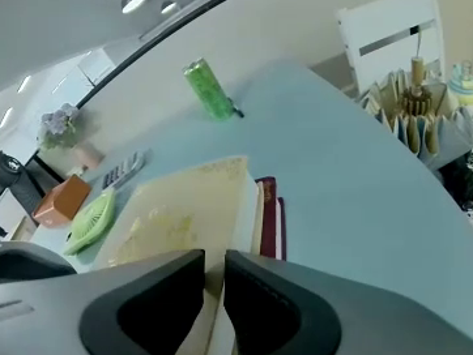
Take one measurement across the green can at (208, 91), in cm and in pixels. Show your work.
True span: about 14.2 cm
Opposite edges: (192, 64), (225, 117)
Apparent span = sqrt((225 - 192)^2 + (117 - 64)^2) = 62 px
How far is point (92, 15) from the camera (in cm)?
342.3
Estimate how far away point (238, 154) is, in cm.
34.4
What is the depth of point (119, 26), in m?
4.33
